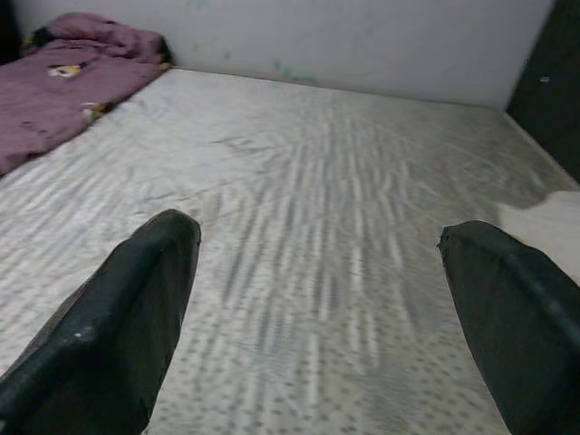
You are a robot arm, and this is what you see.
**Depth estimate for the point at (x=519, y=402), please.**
0.07 meters

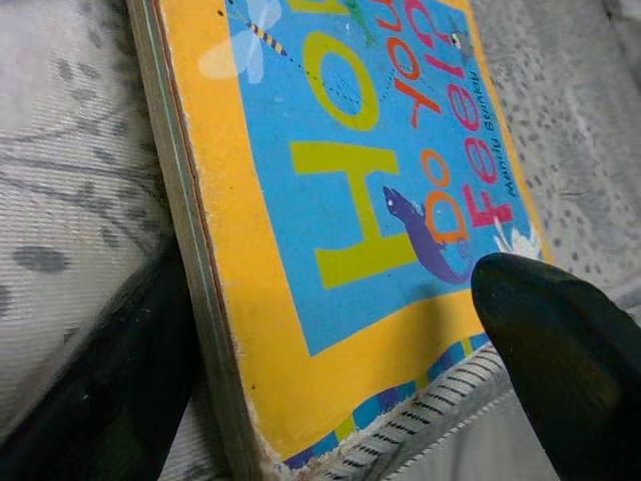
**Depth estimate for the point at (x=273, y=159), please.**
0.09 meters

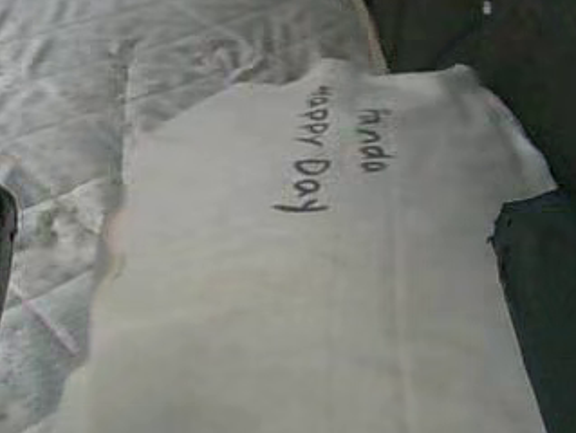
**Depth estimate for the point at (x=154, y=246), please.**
0.47 meters

